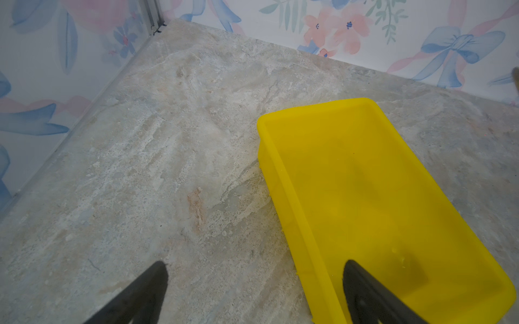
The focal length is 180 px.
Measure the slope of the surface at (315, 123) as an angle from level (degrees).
84
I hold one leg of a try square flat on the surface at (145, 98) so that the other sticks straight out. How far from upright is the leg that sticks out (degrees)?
0
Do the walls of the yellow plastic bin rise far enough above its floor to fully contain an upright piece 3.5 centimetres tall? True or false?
True
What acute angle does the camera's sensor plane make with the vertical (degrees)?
59
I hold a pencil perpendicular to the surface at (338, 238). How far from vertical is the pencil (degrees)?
1
